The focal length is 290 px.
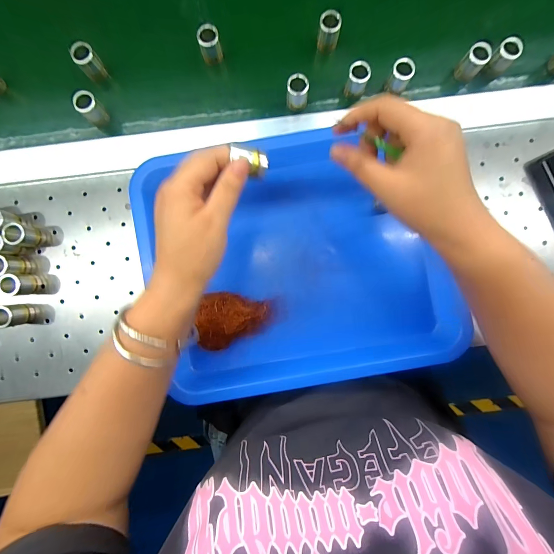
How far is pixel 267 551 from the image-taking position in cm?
17.1

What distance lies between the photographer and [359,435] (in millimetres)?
236

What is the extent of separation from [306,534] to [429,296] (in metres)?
0.251

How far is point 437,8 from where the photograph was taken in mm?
341

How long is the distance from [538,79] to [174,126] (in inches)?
17.26

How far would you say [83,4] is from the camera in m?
0.359

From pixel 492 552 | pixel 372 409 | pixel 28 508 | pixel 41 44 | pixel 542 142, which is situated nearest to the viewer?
pixel 492 552

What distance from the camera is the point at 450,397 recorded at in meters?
0.442

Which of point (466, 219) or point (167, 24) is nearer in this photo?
point (466, 219)

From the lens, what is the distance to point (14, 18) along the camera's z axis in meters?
0.360

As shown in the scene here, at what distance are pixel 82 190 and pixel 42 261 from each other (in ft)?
0.324

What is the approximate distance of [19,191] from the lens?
323mm

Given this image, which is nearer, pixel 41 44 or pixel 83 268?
pixel 83 268

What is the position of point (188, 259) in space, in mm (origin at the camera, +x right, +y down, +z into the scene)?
(-63, -12, 205)

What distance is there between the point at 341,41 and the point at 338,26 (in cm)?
3.5

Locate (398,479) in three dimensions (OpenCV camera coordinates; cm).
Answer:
(8.4, 14.0, 19.9)

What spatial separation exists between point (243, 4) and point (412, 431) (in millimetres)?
487

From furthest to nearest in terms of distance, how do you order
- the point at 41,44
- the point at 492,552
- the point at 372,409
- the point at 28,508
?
the point at 41,44 > the point at 372,409 > the point at 28,508 > the point at 492,552

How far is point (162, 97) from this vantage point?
338 millimetres

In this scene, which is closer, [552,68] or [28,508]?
[28,508]

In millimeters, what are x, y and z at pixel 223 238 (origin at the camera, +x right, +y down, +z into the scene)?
(-40, -29, 217)

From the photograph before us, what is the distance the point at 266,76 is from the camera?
343 millimetres

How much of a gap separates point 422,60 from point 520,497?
0.415 metres
